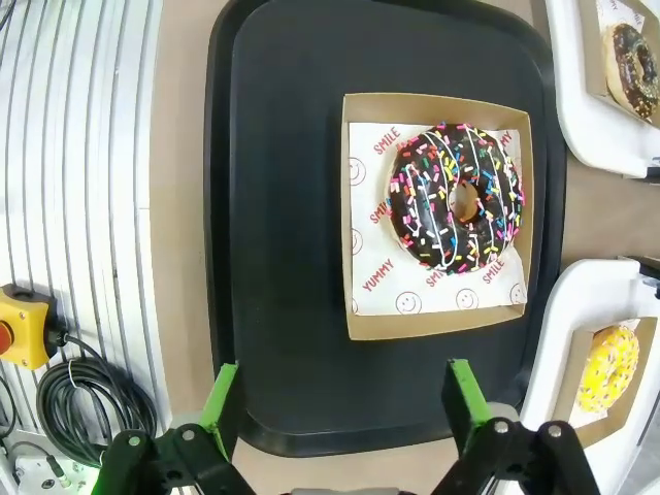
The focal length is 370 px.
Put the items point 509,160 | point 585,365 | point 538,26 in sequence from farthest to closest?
point 585,365, point 538,26, point 509,160

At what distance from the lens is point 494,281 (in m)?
0.252

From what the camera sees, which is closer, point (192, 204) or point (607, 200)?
point (192, 204)

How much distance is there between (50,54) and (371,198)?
381 millimetres

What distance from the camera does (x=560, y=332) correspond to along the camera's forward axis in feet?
0.930

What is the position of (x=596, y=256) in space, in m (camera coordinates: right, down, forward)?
(0.249, 0.001, 0.287)

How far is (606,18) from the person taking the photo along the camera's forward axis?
236 mm

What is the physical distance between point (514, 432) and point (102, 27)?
1.501 ft

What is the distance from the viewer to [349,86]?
0.750 feet

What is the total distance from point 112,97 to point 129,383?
0.315 metres

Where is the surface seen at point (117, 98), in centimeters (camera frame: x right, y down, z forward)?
(-21.4, -15.7, 30.7)

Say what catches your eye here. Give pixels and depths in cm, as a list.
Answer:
- tray (278, 207): 23.6 cm
- yellow stop button (20, 325): 29.1 cm
- donut (456, 199): 22.6 cm

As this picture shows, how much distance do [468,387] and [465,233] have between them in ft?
0.397

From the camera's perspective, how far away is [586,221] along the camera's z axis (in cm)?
27.7

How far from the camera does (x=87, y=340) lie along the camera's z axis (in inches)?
14.17

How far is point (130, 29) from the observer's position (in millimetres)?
294

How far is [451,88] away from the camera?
0.784 feet

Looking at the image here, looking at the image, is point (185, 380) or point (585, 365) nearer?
point (185, 380)
